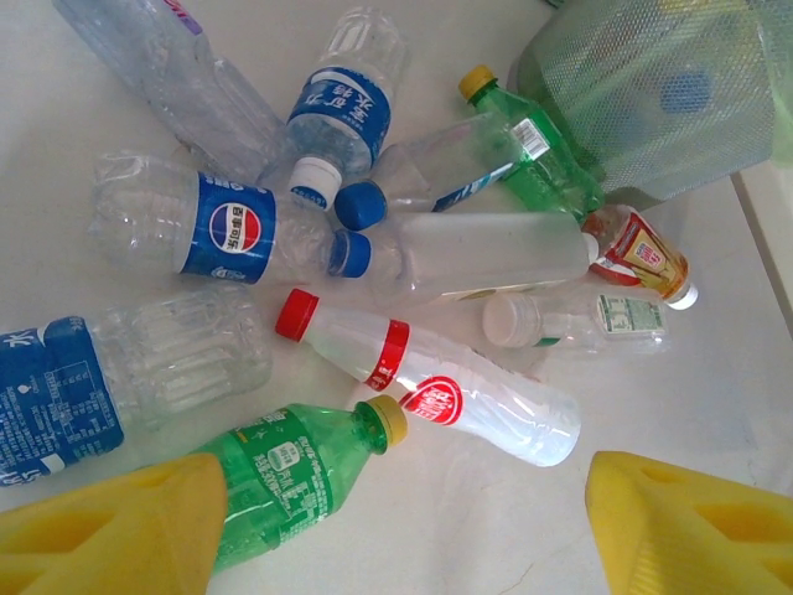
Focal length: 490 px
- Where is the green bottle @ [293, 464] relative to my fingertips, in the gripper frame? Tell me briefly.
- It's 5.1cm to the left, 9.6cm down and 10.1cm forward.
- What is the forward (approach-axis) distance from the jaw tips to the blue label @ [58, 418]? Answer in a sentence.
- The approach depth from the fingertips to the blue label @ [58, 418] is about 8.1cm.
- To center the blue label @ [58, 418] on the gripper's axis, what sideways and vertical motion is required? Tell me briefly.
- Move the gripper 13.6cm to the left and 5.4cm down.
